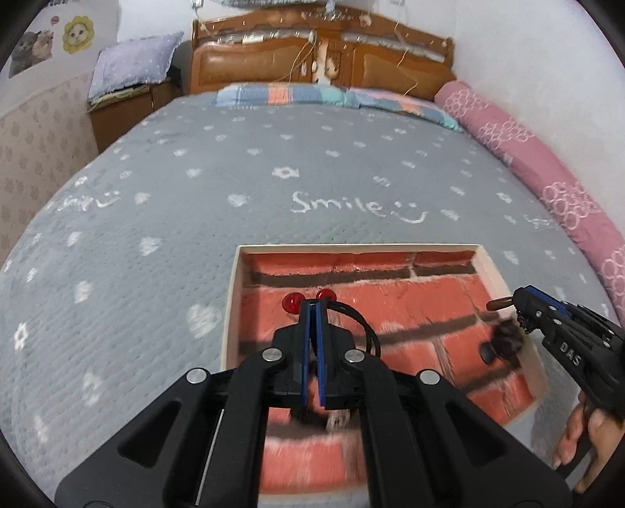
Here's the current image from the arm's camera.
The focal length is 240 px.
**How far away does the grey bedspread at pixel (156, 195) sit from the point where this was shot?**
378mm

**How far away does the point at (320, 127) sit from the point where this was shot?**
697mm

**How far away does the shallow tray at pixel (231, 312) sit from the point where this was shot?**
199mm

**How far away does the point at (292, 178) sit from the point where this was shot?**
444mm

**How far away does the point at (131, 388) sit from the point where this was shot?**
155mm

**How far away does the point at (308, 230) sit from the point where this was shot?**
338mm

